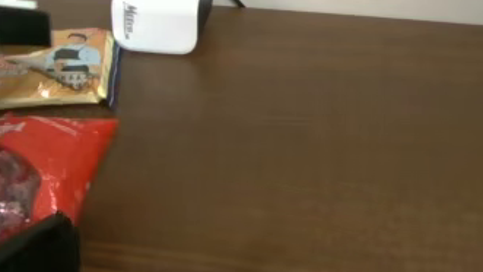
What is the lateral distance, with direction, from the gripper tips to the red snack bag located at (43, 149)?
left: 15.8cm
Need depth of the red snack bag from the camera.
about 28.4cm
